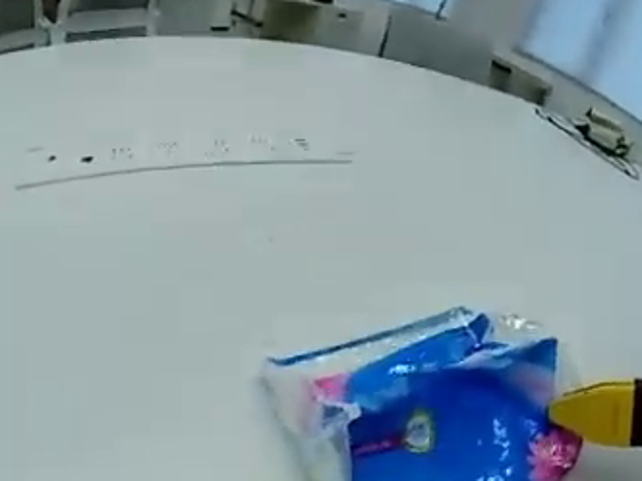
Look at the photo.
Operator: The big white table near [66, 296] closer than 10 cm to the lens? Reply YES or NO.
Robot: NO
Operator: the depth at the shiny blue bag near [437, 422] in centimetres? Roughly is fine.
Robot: 15 cm
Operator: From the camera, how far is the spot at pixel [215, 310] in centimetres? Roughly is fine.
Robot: 20 cm
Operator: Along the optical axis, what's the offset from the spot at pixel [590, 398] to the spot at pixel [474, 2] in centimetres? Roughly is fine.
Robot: 235 cm
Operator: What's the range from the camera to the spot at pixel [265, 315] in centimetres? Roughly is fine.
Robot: 21 cm
